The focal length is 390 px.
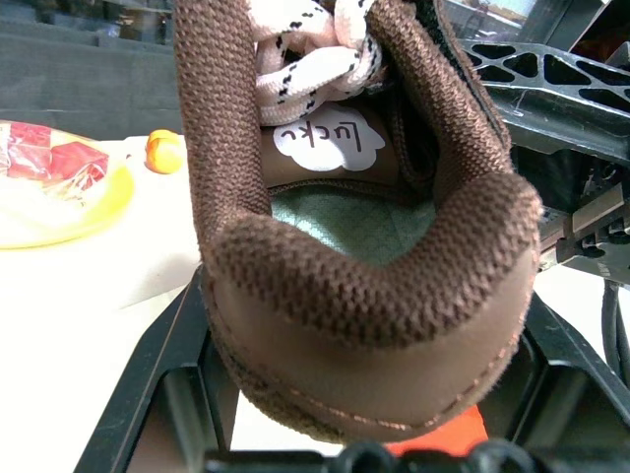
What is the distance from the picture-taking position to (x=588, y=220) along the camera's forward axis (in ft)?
0.32

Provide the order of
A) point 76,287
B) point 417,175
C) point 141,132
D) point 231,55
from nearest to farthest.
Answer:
point 231,55, point 417,175, point 76,287, point 141,132

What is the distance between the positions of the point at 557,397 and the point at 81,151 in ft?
1.32

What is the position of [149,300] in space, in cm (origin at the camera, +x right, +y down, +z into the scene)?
(-12.7, 4.7, 29.6)

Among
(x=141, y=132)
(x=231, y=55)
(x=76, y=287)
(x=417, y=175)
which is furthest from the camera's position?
(x=141, y=132)

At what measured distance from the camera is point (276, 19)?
0.06 metres

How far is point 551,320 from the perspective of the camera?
0.231 ft

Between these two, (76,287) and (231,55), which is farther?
(76,287)

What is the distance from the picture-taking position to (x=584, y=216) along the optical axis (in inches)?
3.80

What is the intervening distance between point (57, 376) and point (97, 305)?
2.55 inches

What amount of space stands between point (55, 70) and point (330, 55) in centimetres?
40.6

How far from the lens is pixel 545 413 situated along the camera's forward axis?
66 mm

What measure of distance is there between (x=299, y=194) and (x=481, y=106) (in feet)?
0.14

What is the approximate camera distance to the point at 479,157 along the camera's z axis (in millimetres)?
63

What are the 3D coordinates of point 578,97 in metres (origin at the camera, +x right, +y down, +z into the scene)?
(0.058, -0.031, 0.085)

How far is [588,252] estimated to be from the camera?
9.8cm

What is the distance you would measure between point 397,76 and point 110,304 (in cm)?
27.3

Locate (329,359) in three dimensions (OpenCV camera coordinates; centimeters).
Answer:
(0.2, 1.6, 5.1)

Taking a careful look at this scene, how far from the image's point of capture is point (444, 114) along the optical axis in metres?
0.07

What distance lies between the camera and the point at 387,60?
73 mm

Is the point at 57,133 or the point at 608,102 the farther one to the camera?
the point at 57,133
